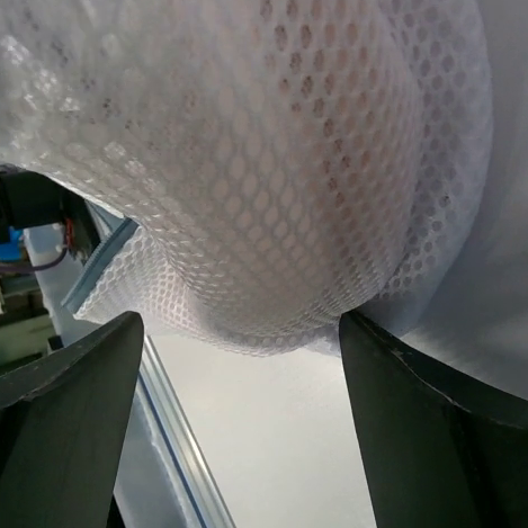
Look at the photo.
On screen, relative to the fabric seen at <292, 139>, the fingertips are lower.
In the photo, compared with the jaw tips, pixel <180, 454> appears lower.
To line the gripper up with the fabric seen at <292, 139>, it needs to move 1.2 cm right.
